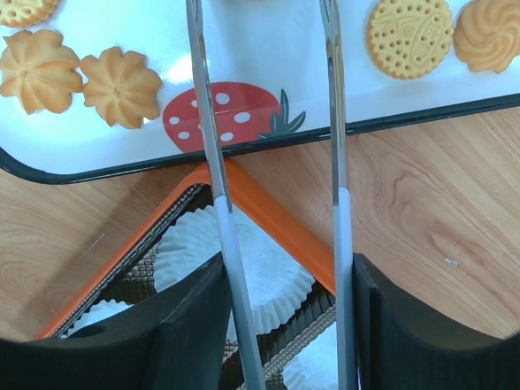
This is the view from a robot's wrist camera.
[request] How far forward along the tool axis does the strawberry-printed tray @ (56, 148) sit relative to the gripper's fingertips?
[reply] 3.3 inches
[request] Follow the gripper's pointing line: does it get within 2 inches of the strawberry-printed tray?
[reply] No
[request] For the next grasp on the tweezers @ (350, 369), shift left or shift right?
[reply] Right
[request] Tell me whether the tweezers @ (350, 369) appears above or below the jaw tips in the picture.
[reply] Below
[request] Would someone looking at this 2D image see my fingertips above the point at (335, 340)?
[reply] Yes
